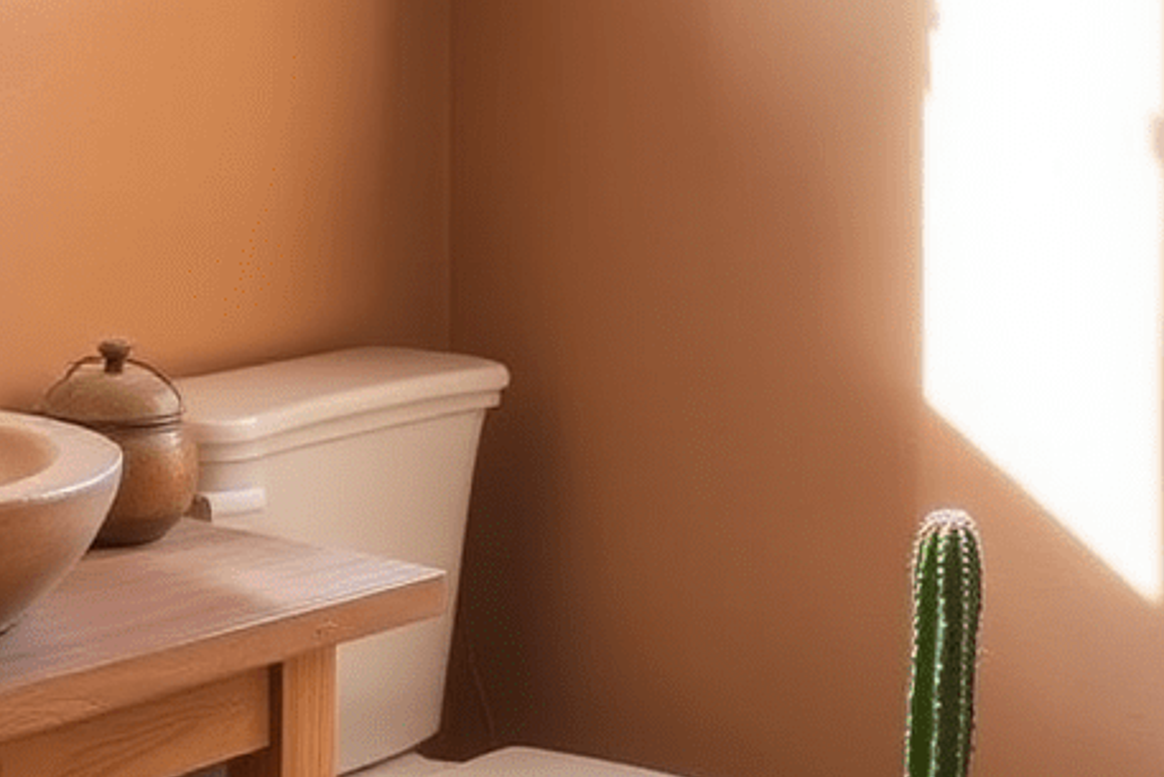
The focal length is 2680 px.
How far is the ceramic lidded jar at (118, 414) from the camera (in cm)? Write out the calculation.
Endpoints: (81, 357), (160, 536)
Real size ≈ 16.1 cm
Size in the image = √((160 − 81)² + (536 − 357)²) = 196 px
Distance from the camera = focal length × real size ÷ size in the image = 2680 × 16.1 ÷ 196 = 220.1 cm
